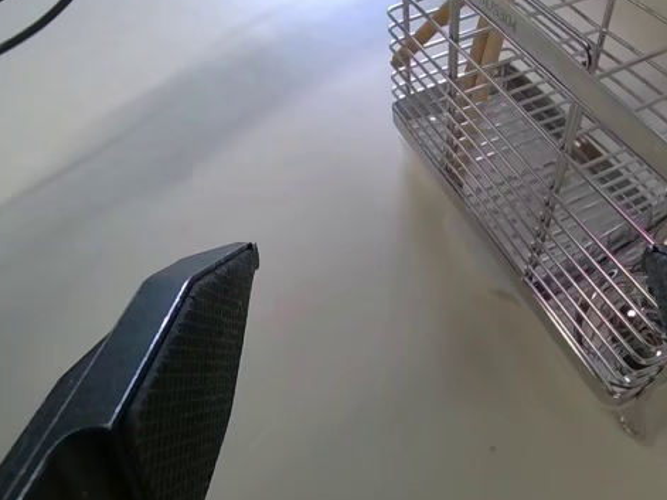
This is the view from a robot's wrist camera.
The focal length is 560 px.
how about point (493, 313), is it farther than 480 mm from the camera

no

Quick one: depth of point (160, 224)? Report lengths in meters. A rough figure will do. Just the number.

0.32

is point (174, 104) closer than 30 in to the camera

yes

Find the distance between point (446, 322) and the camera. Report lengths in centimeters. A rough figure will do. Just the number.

27

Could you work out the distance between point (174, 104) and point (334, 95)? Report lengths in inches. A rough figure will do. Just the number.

4

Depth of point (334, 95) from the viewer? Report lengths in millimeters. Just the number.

377

